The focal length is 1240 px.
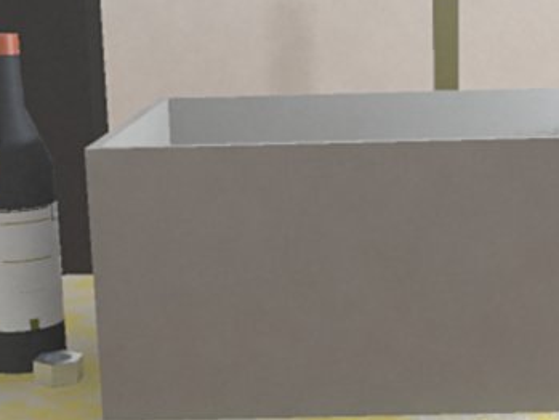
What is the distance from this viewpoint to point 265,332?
975mm

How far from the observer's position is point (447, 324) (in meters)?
0.966

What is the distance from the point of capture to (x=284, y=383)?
0.982 metres

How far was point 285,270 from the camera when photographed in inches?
37.97

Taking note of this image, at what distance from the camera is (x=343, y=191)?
0.951 metres

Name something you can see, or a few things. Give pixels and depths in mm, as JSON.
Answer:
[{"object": "nut", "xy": [58, 369], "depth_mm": 1084}, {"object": "bottle", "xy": [20, 226], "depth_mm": 1103}]

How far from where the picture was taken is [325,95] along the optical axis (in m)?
1.328

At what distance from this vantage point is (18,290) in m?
1.113
